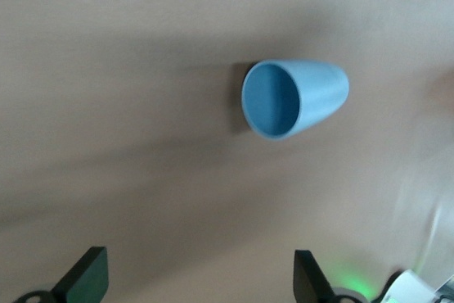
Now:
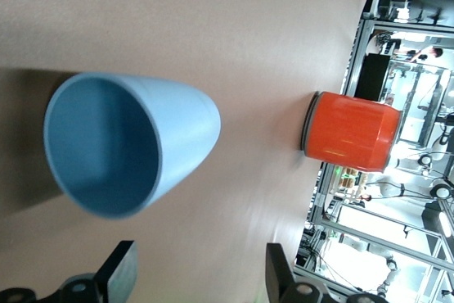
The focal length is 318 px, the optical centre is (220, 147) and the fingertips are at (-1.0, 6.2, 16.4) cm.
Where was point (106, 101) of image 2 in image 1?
[273, 76]
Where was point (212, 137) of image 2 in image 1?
[341, 95]
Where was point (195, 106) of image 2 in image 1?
[328, 75]
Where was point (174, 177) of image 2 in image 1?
[310, 118]
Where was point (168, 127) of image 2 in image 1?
[307, 89]
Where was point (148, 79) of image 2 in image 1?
[296, 62]
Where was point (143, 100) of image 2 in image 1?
[291, 74]
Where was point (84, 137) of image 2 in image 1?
[261, 97]
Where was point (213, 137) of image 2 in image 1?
[341, 95]
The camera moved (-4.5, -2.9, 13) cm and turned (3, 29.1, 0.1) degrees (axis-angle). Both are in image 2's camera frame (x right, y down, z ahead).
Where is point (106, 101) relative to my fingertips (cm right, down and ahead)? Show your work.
Match in image 1: (273, 76)
Lens distortion: small
Without the rotation = (273, 76) rotated by (-3, -29.1, -0.1) degrees = (107, 91)
Disparity in y = 91 - 101 = -10 px
Pixels from centre = 91 - 147 = -56 px
Depth = (focal length × move down - pixels from centre × move ahead) / disparity = (318 × (-2.9) - (-56) × 13) / (-10) = (-922.2 - (-728)) / (-10) = -194.2 / (-10) = 19.4 cm
Right of the camera = (x - centre x) × depth / focal length = (106 - 220) × 19.4 / 318 = -7.0 cm
Down from the camera = (y - centre y) × depth / focal length = (101 - 147) × 19.4 / 318 = -2.8 cm
Offset = (right, down, depth) - fingertips = (-7.0, -2.8, 19.4) - (-1.0, 6.2, 16.4) = (-6.0, -9.0, 3.0) cm
Is that point where the fingertips would close? no
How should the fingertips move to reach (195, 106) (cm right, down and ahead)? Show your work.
Match in image 1: (328, 75)
Lens distortion: small
Without the rotation = (328, 75) rotated by (-3, -29.1, -0.1) degrees = (162, 95)
Disparity in x = 162 - 195 = -33 px
Pixels from centre = 162 - 220 = -58 px
Depth = (focal length × move right - pixels from centre × move ahead) / disparity = (318 × (-4.5) - (-58) × 13) / (-33) = (-1431 - (-754)) / (-33) = -677 / (-33) = 20.5 cm
Right of the camera = (x - centre x) × depth / focal length = (195 - 220) × 20.5 / 318 = -1.6 cm
Down from the camera = (y - centre y) × depth / focal length = (106 - 147) × 20.5 / 318 = -2.6 cm
Offset = (right, down, depth) - fingertips = (-1.6, -2.6, 20.5) - (-1.0, 6.2, 16.4) = (-0.6, -8.8, 4.1) cm
Is that point where the fingertips would close? no
